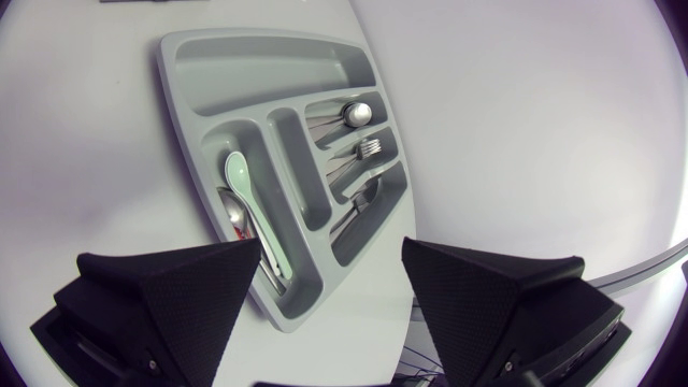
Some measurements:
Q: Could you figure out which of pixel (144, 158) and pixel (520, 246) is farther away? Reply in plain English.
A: That's pixel (520, 246).
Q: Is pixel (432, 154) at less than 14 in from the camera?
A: No.
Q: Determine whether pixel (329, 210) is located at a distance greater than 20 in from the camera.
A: No.
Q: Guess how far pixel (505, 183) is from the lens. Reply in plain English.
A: 22.1 in, roughly.
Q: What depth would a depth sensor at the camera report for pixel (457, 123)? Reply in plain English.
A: Estimated at 22.7 in.
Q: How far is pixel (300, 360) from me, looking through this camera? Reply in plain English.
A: Approximately 9.3 in.
